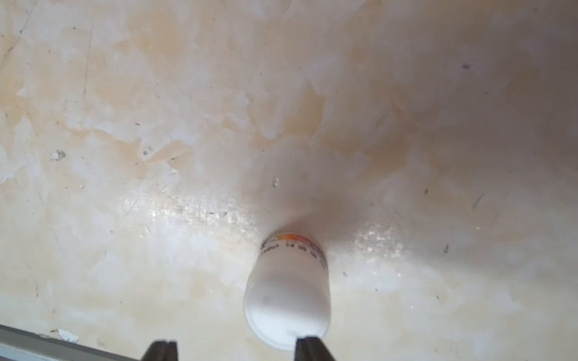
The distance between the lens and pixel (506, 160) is 0.147 m.
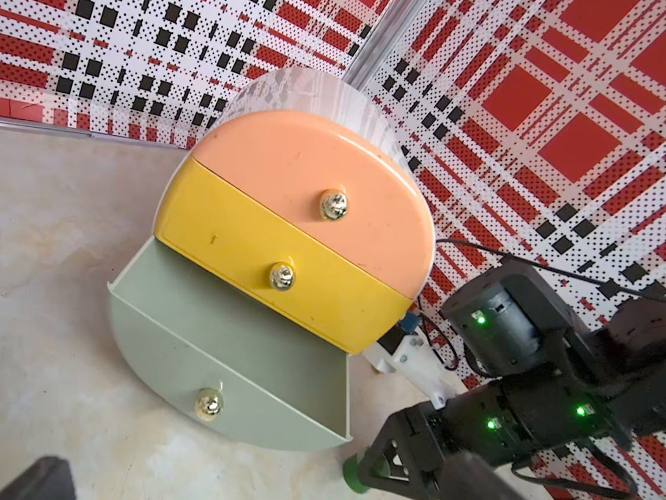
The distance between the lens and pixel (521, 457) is 0.339 m.
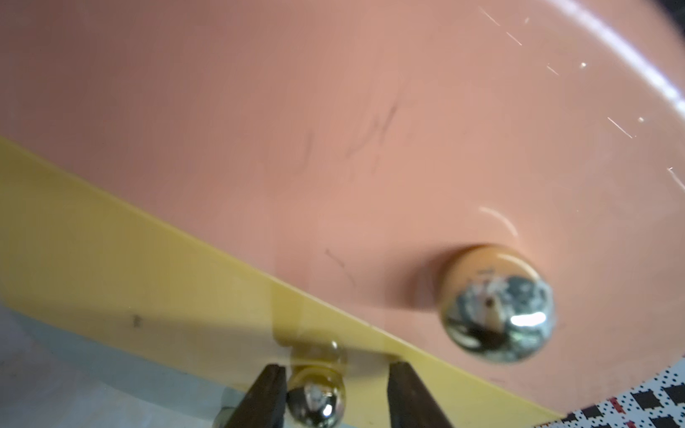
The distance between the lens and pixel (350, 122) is 0.046 m.
